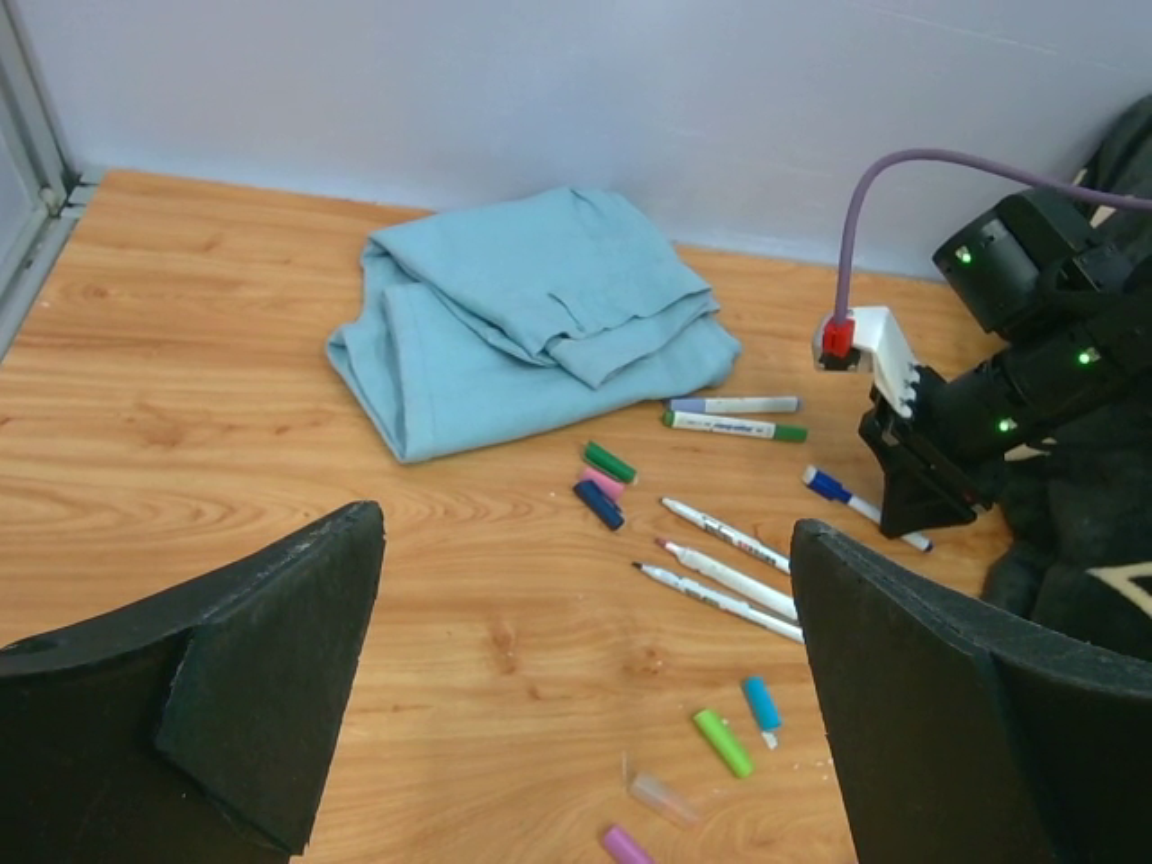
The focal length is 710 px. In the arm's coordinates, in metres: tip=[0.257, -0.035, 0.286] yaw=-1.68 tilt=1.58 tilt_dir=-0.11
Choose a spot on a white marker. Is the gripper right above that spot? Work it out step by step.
White marker: pixel (666, 576)
Going straight down, the gripper lands at: (464, 820)
Error right in the picture ≈ 0.112 m
Error up in the picture ≈ 0.151 m
Picture right, in the arm's axes = (cos(yaw), sin(yaw)) = (cos(-1.68), sin(-1.68)) = (-0.109, -0.994)
Picture up, in the arm's axes = (-sin(yaw), cos(yaw)) = (0.994, -0.109)
Move = error right × picture right + error up × picture up = 0.112 × (-0.109, -0.994) + 0.151 × (0.994, -0.109) = (0.138, -0.128) m
Target = tip + move = (0.257, -0.035) + (0.138, -0.128) = (0.395, -0.163) m
Distance to move = √(0.138² + (-0.128)²) = 0.188 m
Lined up (within 0.02 m)? 0.188 ≥ 0.02, so no
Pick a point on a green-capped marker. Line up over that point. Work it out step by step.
Green-capped marker: pixel (710, 724)
Going straight down, the gripper lands at: (464, 820)
Error right in the picture ≈ 0.134 m
Error up in the picture ≈ 0.057 m
Picture right, in the arm's axes = (cos(yaw), sin(yaw)) = (cos(-1.68), sin(-1.68)) = (-0.109, -0.994)
Picture up, in the arm's axes = (-sin(yaw), cos(yaw)) = (0.994, -0.109)
Move = error right × picture right + error up × picture up = 0.134 × (-0.109, -0.994) + 0.057 × (0.994, -0.109) = (0.042, -0.139) m
Target = tip + move = (0.257, -0.035) + (0.042, -0.139) = (0.299, -0.174) m
Distance to move = √(0.042² + (-0.139)²) = 0.145 m
Lined up to begin with (within 0.02 m)? 0.145 ≥ 0.02, so no
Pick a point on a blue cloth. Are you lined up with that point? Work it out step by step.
Blue cloth: pixel (530, 315)
Going straight down, the gripper lands at: (464, 820)
Error right in the picture ≈ 0.000 m
Error up in the picture ≈ 0.335 m
Picture right, in the arm's axes = (cos(yaw), sin(yaw)) = (cos(-1.68), sin(-1.68)) = (-0.109, -0.994)
Picture up, in the arm's axes = (-sin(yaw), cos(yaw)) = (0.994, -0.109)
Move = error right × picture right + error up × picture up = 0.000 × (-0.109, -0.994) + 0.335 × (0.994, -0.109) = (0.333, -0.037) m
Target = tip + move = (0.257, -0.035) + (0.333, -0.037) = (0.590, -0.072) m
Distance to move = √(0.333² + (-0.037)²) = 0.335 m
Lined up (within 0.02 m)? 0.335 ≥ 0.02, so no
